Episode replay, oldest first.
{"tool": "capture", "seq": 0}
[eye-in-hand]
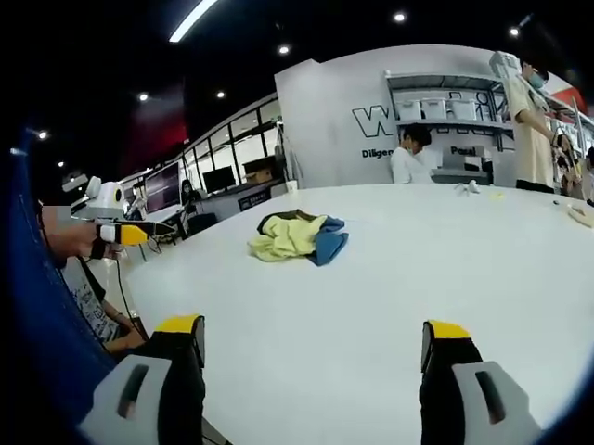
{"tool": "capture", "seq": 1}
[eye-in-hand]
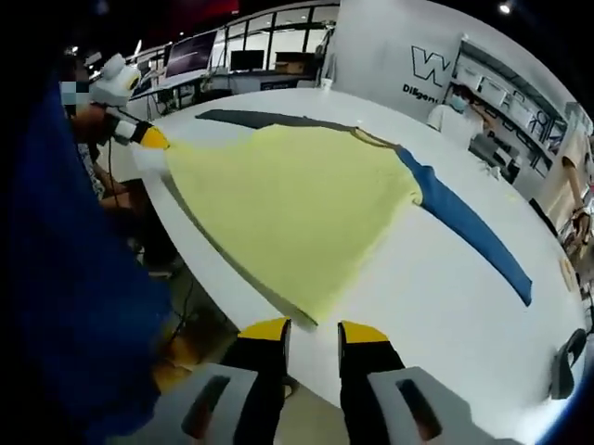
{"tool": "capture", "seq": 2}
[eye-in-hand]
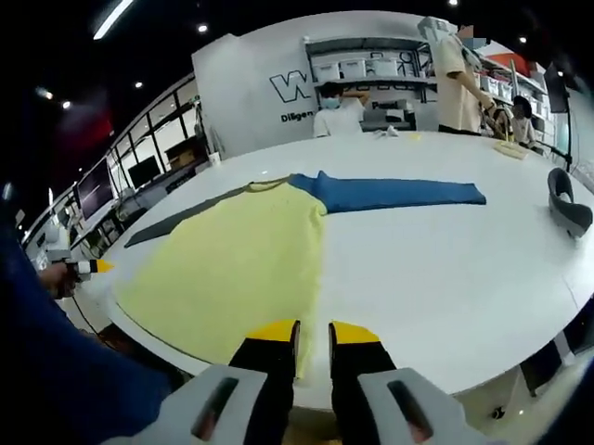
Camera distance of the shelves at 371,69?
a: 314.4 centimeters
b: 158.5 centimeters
b
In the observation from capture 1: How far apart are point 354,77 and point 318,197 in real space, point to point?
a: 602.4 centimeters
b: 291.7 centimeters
b
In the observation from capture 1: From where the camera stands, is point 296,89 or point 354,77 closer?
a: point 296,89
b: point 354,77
a
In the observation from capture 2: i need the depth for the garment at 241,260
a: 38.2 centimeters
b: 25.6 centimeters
b
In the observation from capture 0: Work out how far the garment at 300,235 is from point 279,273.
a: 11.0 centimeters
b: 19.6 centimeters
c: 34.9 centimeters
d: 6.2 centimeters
a
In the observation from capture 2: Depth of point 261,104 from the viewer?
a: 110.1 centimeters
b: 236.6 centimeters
b
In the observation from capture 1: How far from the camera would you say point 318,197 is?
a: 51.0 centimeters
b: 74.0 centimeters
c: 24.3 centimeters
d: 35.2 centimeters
c
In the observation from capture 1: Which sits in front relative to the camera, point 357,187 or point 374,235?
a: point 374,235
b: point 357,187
a
